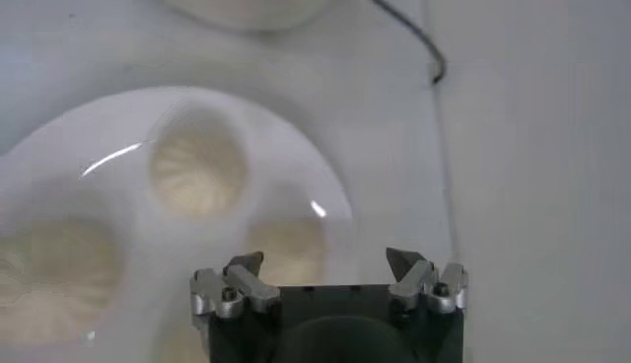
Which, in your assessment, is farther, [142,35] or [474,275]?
[474,275]

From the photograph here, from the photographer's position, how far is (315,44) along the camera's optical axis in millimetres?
397

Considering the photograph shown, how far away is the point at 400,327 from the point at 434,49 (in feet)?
1.505

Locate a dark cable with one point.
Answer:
(428, 44)

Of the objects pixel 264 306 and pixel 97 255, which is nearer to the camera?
pixel 264 306

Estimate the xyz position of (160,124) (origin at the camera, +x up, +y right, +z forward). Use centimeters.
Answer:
(5.4, -13.7, 28.2)

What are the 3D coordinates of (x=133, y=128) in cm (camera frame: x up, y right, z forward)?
(4.9, -15.5, 27.1)

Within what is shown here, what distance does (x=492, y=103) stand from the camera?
41.5 centimetres

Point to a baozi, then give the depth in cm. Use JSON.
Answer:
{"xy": [287, 247], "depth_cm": 33.0}

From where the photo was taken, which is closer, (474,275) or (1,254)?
(1,254)

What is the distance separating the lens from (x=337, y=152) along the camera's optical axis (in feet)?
1.259

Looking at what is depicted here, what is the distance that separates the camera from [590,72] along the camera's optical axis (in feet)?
1.041

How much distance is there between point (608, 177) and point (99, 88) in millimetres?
475

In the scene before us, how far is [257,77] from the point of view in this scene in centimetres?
35.4

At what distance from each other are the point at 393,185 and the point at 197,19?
0.956 ft

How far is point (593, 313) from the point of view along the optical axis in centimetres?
31.5

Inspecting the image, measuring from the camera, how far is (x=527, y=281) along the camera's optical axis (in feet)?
1.198

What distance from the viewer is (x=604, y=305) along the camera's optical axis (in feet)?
1.017

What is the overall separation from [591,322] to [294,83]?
393 mm
